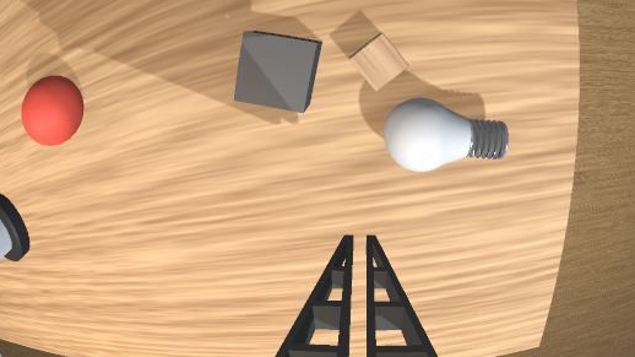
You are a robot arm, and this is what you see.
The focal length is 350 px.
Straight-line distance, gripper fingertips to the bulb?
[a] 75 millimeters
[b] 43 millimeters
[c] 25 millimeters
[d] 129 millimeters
a

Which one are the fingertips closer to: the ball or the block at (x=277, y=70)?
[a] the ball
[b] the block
b

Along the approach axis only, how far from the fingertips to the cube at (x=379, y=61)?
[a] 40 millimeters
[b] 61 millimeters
b

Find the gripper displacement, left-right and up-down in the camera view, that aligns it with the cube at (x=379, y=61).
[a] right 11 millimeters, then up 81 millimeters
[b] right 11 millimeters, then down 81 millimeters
a

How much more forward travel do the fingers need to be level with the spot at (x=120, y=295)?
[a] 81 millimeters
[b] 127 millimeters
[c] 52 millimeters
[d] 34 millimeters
a

